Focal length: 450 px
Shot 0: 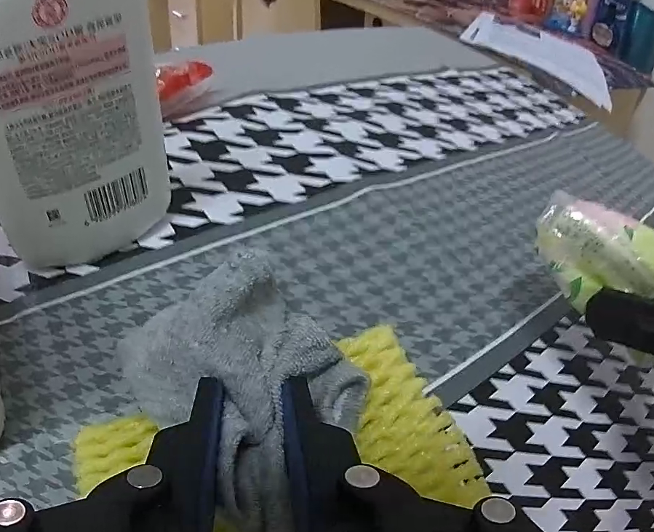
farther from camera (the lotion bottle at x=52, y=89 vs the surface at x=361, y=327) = The surface at x=361, y=327.
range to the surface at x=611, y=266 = 13 cm.
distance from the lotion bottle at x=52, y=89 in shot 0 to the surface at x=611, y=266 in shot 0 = 20 cm.
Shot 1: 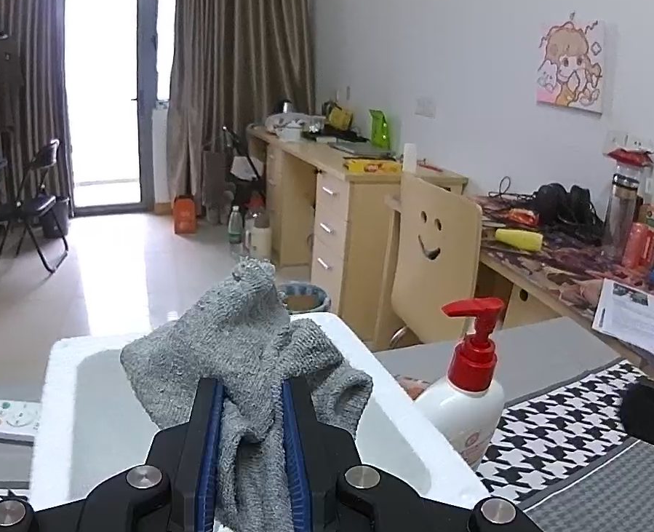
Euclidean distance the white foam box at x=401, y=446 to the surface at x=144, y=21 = 377 cm.
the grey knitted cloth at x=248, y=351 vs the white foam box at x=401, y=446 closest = The grey knitted cloth.
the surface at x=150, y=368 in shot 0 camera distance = 12 cm.
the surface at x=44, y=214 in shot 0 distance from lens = 15 cm.
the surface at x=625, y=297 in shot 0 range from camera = 13 cm.
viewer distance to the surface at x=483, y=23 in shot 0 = 61 cm.
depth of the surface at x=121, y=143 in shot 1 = 331 cm.
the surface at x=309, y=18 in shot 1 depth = 335 cm.
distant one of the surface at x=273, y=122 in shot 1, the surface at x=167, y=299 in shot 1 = The surface at x=273, y=122 in shot 1.
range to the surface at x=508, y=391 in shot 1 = 49 cm.
